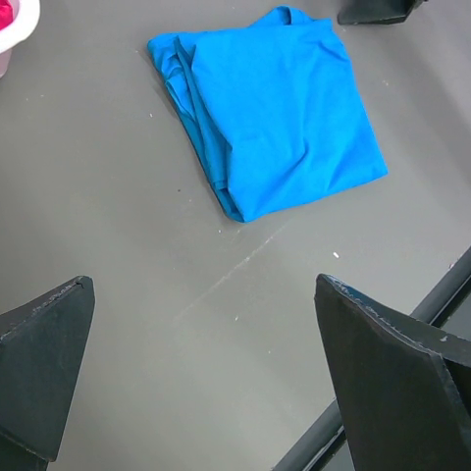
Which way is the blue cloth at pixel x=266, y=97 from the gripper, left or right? right
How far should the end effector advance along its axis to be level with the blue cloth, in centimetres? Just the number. 30.0
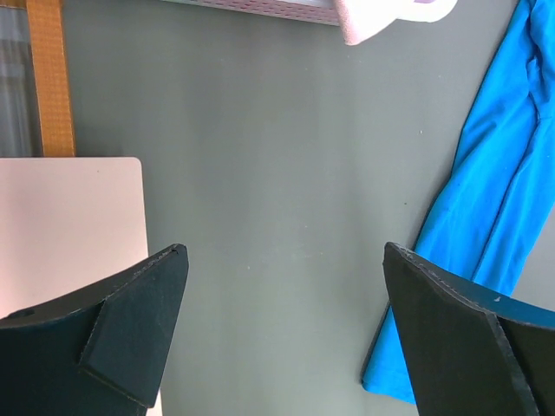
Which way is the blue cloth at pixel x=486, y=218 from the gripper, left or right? right
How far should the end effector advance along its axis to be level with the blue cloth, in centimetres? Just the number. 18.5
